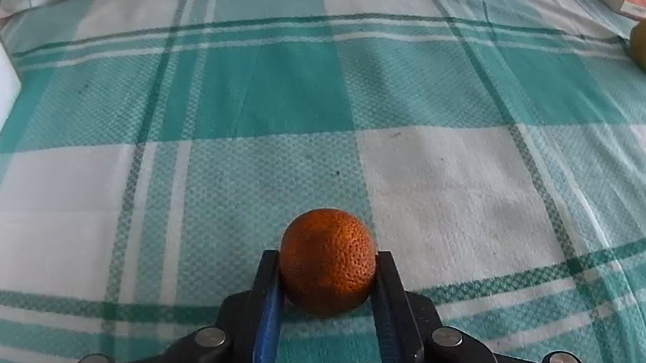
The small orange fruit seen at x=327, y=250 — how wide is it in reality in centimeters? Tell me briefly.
Looks like 2.7 centimeters.
